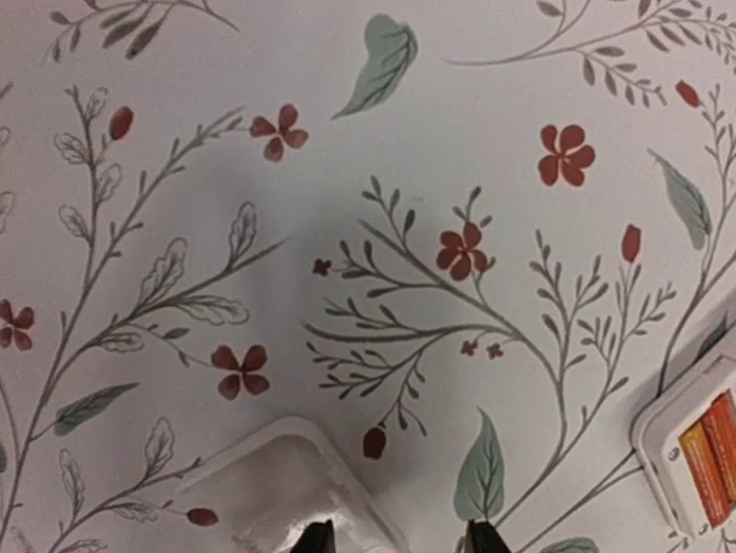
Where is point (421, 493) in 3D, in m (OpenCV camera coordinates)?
(0.013, 0.055, 0.115)

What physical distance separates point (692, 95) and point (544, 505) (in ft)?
0.408

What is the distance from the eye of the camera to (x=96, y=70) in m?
0.100

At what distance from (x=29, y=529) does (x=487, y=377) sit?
13.9 centimetres

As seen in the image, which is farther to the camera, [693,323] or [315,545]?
[693,323]

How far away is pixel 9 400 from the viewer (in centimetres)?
10.4

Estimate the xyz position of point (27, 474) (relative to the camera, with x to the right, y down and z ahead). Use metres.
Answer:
(-0.096, 0.054, 0.106)

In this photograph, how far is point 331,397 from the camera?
111mm

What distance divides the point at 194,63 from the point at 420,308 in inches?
3.07

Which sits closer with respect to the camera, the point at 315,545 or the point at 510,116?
the point at 315,545

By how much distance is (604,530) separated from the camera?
121mm

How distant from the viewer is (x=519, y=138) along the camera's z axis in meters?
0.109

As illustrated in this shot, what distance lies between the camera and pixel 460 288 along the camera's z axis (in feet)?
0.365

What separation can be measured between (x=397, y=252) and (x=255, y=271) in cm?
3.2

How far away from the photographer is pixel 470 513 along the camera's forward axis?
116 mm

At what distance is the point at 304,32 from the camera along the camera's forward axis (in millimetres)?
103

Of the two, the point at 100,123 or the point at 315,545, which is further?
the point at 100,123

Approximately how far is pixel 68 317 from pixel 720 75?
193mm

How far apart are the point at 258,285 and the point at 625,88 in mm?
106

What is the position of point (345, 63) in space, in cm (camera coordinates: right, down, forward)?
(-0.6, -4.9, 10.5)

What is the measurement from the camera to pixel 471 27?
106 millimetres
